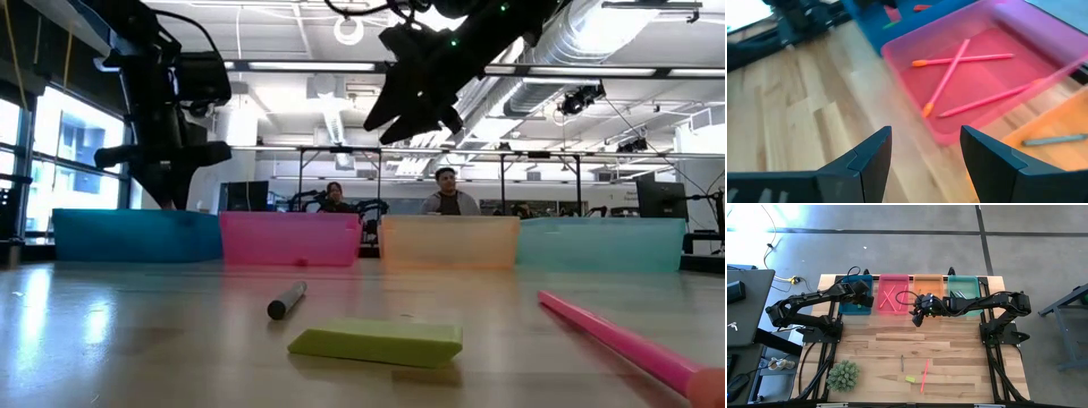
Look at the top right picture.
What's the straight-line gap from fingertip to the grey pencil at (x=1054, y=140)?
approximately 23.2 cm
